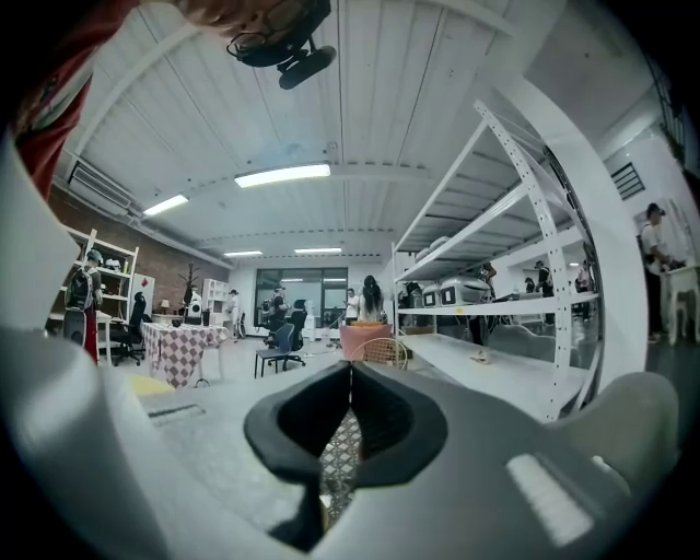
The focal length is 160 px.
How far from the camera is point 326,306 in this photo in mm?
5389

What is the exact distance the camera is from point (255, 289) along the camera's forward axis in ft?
17.183

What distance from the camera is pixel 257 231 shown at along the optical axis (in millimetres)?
3616

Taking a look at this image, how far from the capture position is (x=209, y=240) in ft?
12.103

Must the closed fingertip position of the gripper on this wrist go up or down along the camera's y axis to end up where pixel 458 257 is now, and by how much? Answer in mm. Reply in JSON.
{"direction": "up", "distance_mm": 230}

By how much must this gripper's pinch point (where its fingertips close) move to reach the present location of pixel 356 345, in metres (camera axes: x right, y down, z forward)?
(0.041, 0.703, 1.670)

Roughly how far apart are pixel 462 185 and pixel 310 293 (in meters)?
5.085

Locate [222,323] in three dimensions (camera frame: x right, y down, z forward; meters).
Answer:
(-4.253, 1.465, 4.420)

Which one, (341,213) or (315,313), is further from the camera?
(315,313)

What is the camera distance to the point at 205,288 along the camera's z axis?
4036 millimetres

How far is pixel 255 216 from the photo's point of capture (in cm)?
298.4

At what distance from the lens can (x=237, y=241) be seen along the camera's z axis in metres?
3.772

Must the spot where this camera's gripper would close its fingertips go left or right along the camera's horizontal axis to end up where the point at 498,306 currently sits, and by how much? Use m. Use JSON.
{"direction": "right", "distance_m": 0.643}

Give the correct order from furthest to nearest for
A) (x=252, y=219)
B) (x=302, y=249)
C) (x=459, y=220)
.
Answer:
(x=302, y=249) → (x=252, y=219) → (x=459, y=220)

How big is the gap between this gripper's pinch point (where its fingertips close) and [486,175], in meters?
1.384

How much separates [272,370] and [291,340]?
823mm

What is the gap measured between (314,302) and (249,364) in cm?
303.0

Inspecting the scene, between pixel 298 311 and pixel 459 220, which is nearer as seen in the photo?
pixel 459 220

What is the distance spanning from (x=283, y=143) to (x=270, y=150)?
7.97 inches

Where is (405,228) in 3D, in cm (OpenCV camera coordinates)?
(126.2, -121.8, 377.2)

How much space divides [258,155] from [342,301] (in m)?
4.544

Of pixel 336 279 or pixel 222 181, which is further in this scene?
pixel 336 279

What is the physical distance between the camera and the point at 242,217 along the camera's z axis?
2953 mm

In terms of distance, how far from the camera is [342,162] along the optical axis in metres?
1.899

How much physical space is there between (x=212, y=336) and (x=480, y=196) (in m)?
2.908

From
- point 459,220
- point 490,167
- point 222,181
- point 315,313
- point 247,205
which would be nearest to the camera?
point 490,167

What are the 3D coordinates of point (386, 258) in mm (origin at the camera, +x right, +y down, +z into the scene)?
(1166, -684, 5594)
